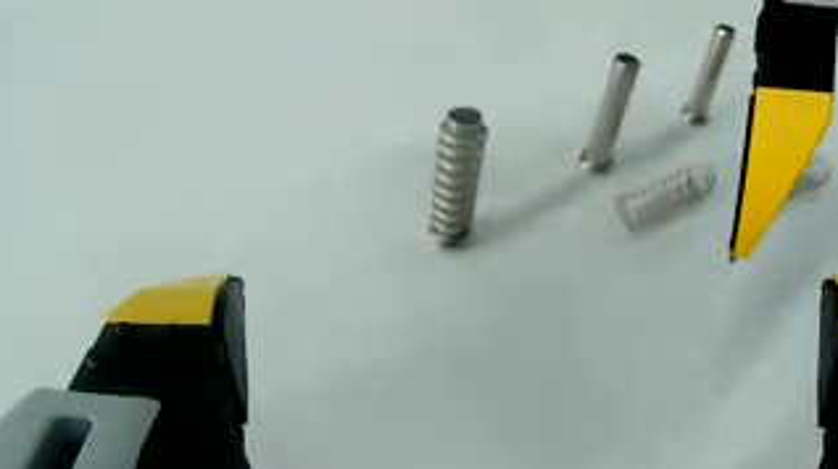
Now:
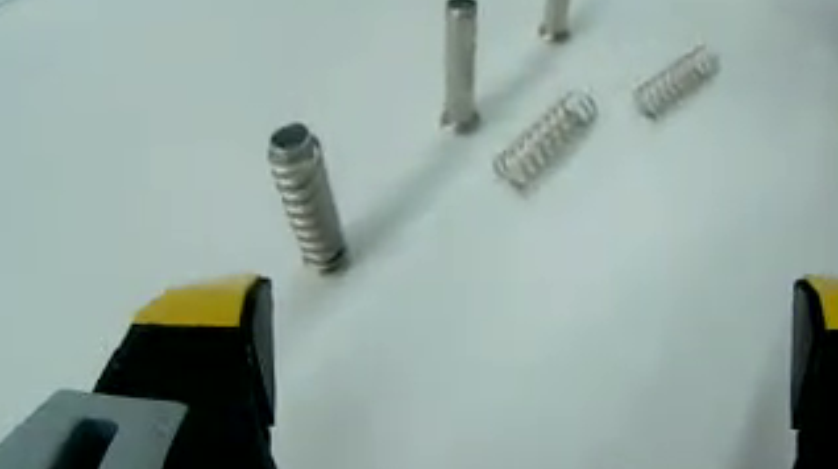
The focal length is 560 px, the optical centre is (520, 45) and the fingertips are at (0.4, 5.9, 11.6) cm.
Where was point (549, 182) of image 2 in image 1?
[659, 232]
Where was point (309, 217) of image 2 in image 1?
[455, 190]
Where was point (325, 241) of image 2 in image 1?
[458, 216]
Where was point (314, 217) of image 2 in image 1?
[459, 192]
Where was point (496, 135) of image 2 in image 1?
[624, 181]
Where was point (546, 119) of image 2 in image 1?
[671, 180]
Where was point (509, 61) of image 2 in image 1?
[651, 126]
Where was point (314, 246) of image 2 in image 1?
[446, 218]
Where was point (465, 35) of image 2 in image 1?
[623, 88]
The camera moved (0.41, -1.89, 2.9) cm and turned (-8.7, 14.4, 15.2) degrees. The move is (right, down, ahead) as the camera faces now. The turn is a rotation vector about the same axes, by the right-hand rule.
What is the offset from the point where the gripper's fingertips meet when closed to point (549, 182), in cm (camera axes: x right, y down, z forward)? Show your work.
In image 1: (659, 232)
Lens distortion: too large to triangulate
Estimated depth ≈ 20.8 cm
Right of the camera = (x - centre x) * depth / focal length = (549 - 520) * 20.8 / 560 = 1.1 cm
Down from the camera = (y - centre y) * depth / focal length = (182 - 45) * 20.8 / 560 = 5.1 cm
From the fingertips = (right, down, depth) - fingertips = (1.1, 5.1, 20.8) - (0.4, 5.9, 11.6) = (0.7, -0.8, 9.2) cm
Between the fingers? no
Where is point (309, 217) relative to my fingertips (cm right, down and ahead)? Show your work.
In image 1: (455, 190)
Lens distortion: too large to triangulate
Estimated depth ≈ 15.0 cm
Right of the camera ≈ -6.2 cm
Down from the camera ≈ 5.0 cm
From the fingertips = (right, down, depth) - fingertips = (-6.2, 5.0, 15.0) - (0.4, 5.9, 11.6) = (-6.6, -0.9, 3.4) cm
Between the fingers? no
